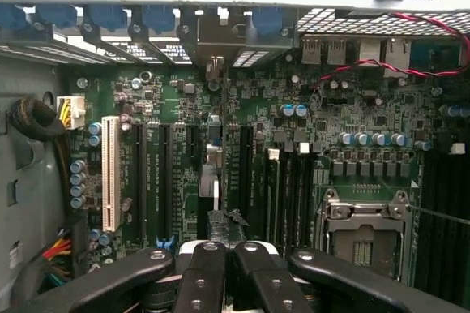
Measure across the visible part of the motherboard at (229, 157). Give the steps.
Actual size ≈ 27.5 cm
Opposite edges: (71, 149), (424, 168)
Apparent size = √((424 − 71)² + (168 − 149)²) = 354 px
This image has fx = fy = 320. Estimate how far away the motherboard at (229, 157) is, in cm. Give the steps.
Distance = focal length × actual size / apparent size = 320 × 27.5 / 354 = 24.9 cm
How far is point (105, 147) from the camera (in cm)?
23.2
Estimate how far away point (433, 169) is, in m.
0.246
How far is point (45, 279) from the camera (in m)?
0.205
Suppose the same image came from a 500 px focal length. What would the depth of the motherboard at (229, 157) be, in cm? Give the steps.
Distance = focal length × actual size / apparent size = 500 × 27.5 / 354 = 38.8 cm
